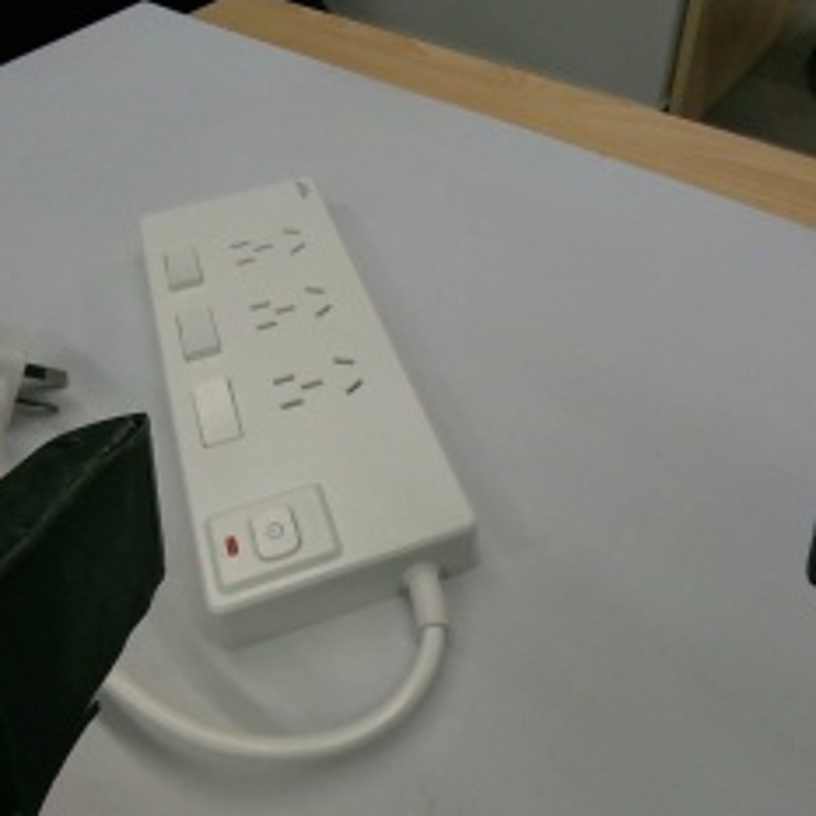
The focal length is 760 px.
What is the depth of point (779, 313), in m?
0.324
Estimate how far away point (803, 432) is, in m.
0.282
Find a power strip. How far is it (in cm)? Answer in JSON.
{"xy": [288, 397], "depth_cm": 27.3}
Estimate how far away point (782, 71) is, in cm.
167.4
